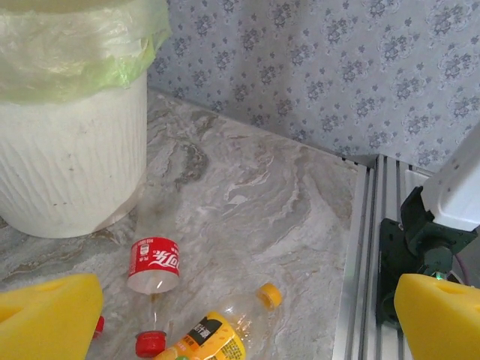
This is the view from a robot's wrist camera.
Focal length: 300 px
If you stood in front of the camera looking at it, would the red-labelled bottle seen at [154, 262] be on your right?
yes
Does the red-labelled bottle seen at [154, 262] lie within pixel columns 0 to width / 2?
yes
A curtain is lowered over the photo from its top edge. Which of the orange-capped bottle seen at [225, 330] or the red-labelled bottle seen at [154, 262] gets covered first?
the red-labelled bottle
